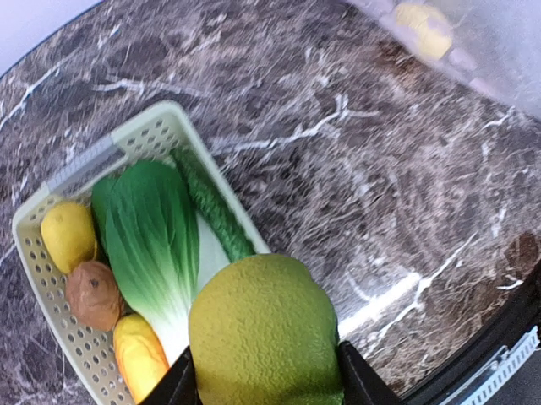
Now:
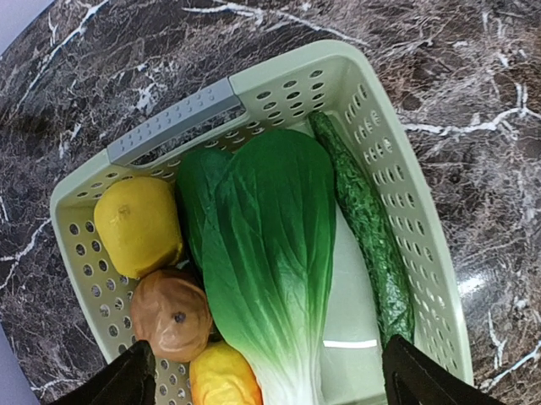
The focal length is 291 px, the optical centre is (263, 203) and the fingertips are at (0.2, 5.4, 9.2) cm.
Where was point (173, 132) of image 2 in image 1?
[85, 171]
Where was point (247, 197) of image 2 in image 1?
[127, 203]
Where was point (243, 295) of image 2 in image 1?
[132, 264]
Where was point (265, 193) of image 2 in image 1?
[137, 198]
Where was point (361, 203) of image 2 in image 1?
[205, 200]
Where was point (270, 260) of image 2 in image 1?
[144, 239]
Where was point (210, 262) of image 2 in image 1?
[111, 246]
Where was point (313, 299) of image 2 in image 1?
[177, 263]
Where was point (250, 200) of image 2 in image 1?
[129, 204]
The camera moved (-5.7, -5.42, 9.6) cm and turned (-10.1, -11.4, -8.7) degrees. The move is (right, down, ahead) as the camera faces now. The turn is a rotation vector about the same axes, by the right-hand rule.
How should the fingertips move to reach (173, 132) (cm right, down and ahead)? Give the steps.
Same point in image 1: (85, 171)
Lens distortion: too large to triangulate
Depth by eye: about 14.6 cm
Right of the camera: about -4.8 cm
Down from the camera: about -3.7 cm
Offset = (right, down, depth) - fingertips = (-4.8, -3.7, 14.6) - (0.2, 5.4, 9.2) = (-5.0, -9.1, 5.4) cm
Between the fingers? no
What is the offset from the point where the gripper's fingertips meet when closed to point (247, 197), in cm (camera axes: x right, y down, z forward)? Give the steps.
Same point in image 1: (127, 203)
Lens distortion: significant, but it mostly cancels in the depth
With the camera's turn undone = (127, 203) rotated by (10.1, 11.4, 8.7) degrees = (195, 137)
Disparity in y = 137 - 197 = -60 px
Pixels from centre = 137 - 203 = -66 px
Depth = (focal length * move down - pixels from centre * move ahead) / disparity = (291 * (-5.42) - (-66) * 9.6) / (-60) = (-1577.22 - (-633.6)) / (-60) = -943.62 / (-60) = 15.7 cm
Right of the camera = (x - centre x) * depth / focal length = (247 - 263) * 15.7 / 291 = -0.9 cm
Down from the camera = (y - centre y) * depth / focal length = (197 - 203) * 15.7 / 291 = -0.3 cm
Offset = (right, down, depth) - fingertips = (-0.9, -0.3, 15.7) - (0.2, 5.4, 9.2) = (-1.1, -5.7, 6.5) cm
Between the fingers? no
